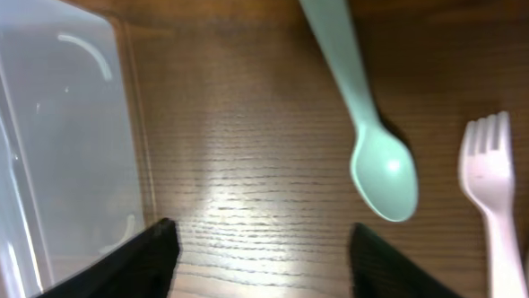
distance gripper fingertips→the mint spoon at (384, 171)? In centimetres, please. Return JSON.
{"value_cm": 10.0}
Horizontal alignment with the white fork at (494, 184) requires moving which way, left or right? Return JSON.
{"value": "right"}
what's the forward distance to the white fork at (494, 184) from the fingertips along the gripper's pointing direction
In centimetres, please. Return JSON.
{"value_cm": 6.7}
